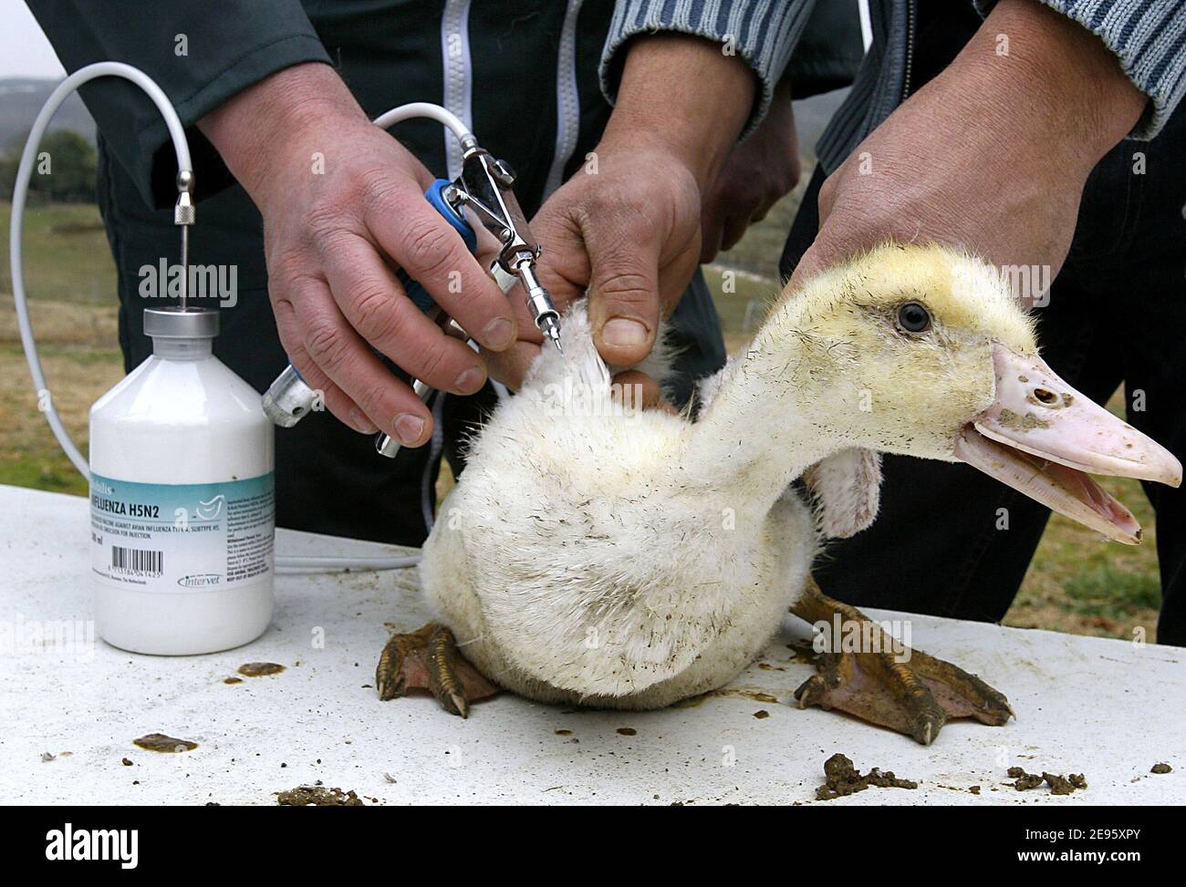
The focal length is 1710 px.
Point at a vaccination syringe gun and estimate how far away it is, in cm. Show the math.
Pixel: (484, 239)
Edges: (287, 426), (517, 201)
Apparent size = sqrt((517 - 287)^2 + (426 - 201)^2) = 322 px
True size: about 14.0 cm
Depth = focal length * true size / apparent size = 1710 * 14.0 / 322 = 74.3 cm
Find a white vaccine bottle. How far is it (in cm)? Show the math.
Pixel: (181, 498)
Edges: (178, 308), (182, 654)
Apparent size = sqrt((182 - 178)^2 + (654 - 308)^2) = 346 px
True size: about 15.7 cm
Depth = focal length * true size / apparent size = 1710 * 15.7 / 346 = 77.6 cm
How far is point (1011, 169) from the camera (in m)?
0.698
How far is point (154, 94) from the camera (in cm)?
76.9
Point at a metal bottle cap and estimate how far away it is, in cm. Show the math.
Pixel: (181, 323)
Edges: (145, 322), (217, 325)
Apparent size = sqrt((217 - 145)^2 + (325 - 322)^2) = 72 px
True size: about 3.3 cm
Depth = focal length * true size / apparent size = 1710 * 3.3 / 72 = 78.4 cm
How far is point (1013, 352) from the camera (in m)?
0.667
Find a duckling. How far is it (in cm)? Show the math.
Pixel: (720, 505)
Edges: (382, 659), (1070, 386)
Apparent size = sqrt((1070 - 382)^2 + (659 - 386)^2) = 740 px
True size: about 30.1 cm
Depth = focal length * true size / apparent size = 1710 * 30.1 / 740 = 69.6 cm
